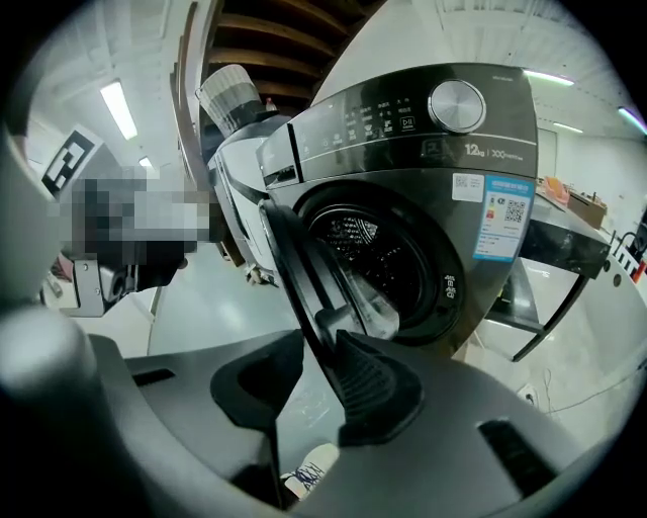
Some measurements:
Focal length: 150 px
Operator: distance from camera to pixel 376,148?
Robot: 7.2 inches
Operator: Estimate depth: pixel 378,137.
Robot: 6.8 inches
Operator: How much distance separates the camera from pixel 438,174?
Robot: 5.9 inches
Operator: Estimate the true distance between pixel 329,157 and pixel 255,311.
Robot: 46.1 inches
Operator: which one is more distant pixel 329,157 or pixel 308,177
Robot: Pixel 308,177
